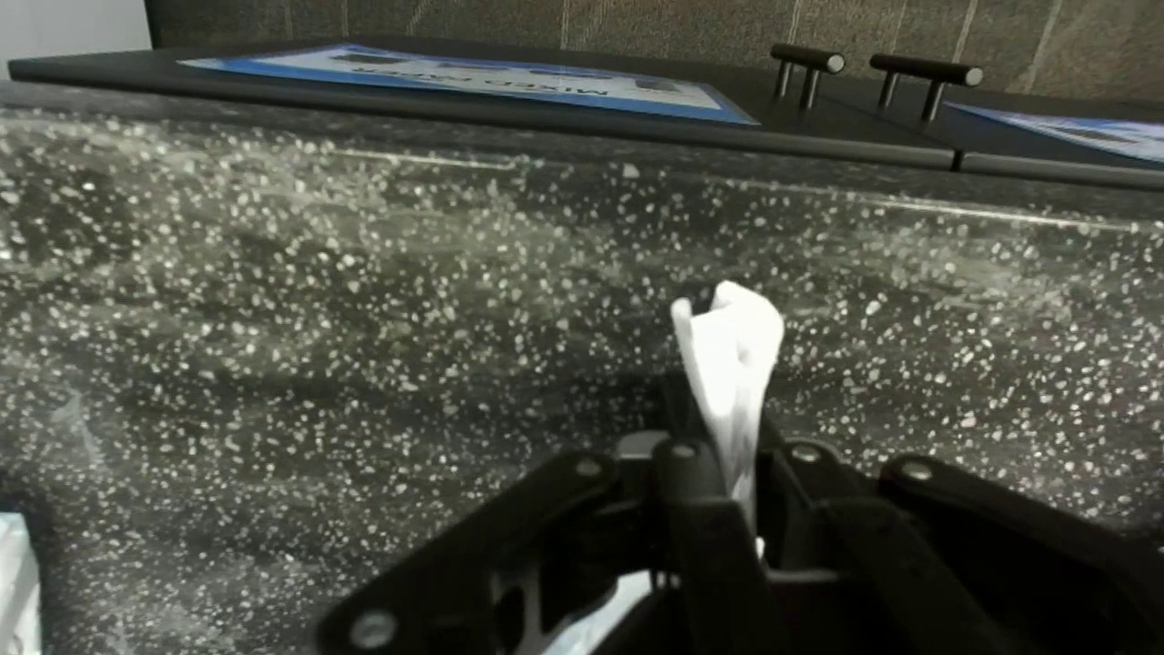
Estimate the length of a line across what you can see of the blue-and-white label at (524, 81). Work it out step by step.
Physical span ≈ 28.2 cm
Opposite edges: (260, 55), (731, 103)
Apparent span = sqrt((731 - 260)^2 + (103 - 55)^2) = 473 px
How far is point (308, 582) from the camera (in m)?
0.203
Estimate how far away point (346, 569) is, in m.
0.199
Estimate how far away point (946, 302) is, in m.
0.153
